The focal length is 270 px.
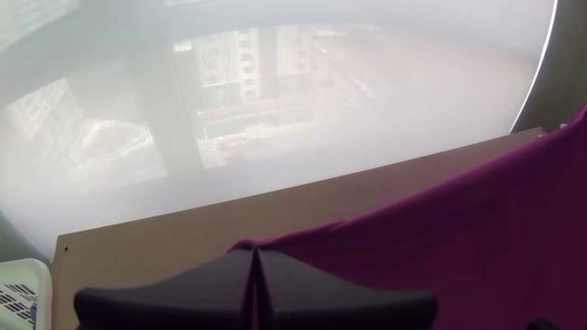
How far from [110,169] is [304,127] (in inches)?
16.66

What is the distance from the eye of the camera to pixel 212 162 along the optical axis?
541 millimetres

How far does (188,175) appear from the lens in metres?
0.539

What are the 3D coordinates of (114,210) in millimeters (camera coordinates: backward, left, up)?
(-527, 428, -106)

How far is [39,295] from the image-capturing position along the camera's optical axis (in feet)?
0.602

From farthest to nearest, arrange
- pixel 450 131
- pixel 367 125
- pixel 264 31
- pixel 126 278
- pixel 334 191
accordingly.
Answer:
pixel 450 131
pixel 367 125
pixel 264 31
pixel 334 191
pixel 126 278

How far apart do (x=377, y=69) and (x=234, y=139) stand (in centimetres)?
33.7

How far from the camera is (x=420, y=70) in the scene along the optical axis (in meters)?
0.556

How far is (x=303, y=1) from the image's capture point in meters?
0.380

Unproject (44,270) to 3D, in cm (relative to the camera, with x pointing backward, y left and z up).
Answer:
(-20.9, 32.3, -13.6)

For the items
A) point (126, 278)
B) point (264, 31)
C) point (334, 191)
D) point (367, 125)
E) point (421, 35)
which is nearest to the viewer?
point (126, 278)

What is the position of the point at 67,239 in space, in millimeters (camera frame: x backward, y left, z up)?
(-259, 314, -102)

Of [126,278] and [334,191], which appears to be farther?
[334,191]

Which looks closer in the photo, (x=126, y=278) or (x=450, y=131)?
(x=126, y=278)

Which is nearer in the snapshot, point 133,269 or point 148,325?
point 148,325

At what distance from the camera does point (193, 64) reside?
15.41 inches

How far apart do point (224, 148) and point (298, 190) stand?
246mm

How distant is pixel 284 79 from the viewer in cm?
47.2

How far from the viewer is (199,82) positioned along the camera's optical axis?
41.7 centimetres

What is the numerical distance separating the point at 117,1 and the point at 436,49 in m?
0.649

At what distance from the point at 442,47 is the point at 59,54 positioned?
2.567ft

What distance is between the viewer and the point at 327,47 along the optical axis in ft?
1.483

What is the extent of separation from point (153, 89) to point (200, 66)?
0.091 meters
